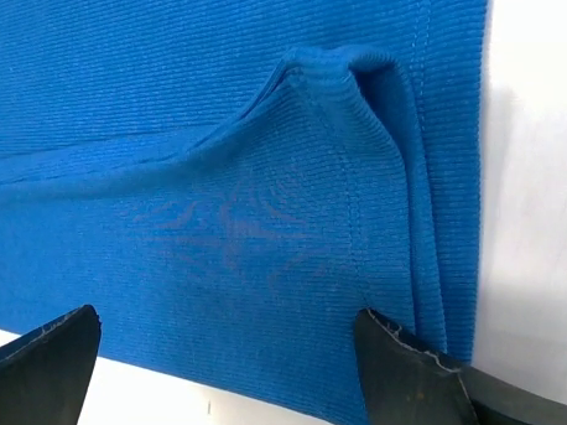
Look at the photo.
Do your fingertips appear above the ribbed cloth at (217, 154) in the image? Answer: no
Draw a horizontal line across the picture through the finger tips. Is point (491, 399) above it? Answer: no
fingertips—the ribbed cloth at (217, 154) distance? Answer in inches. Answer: 2.1 inches
